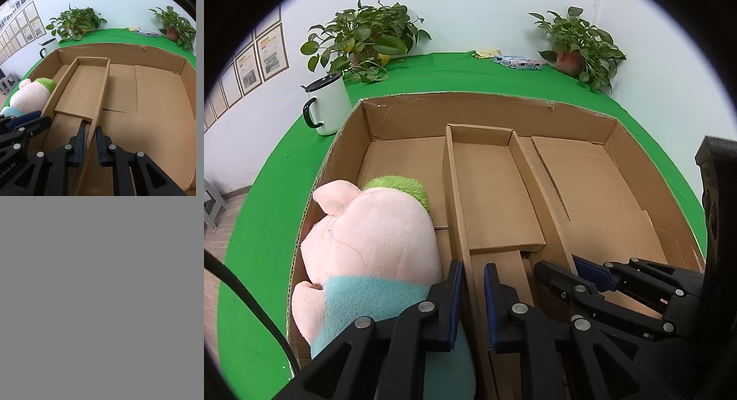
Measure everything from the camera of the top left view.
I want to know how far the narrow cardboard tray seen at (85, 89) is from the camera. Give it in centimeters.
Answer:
About 16.4 cm.
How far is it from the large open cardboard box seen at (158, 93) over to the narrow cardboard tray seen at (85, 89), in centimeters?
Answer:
Best guess: 16.1 cm.
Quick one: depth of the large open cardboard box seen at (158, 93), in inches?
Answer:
7.1 in.
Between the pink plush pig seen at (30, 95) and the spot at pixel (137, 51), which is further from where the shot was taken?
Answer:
The spot at pixel (137, 51) is more distant.
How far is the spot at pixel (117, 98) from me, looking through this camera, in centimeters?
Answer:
Looks like 19.0 cm.
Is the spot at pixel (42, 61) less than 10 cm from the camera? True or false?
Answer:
false
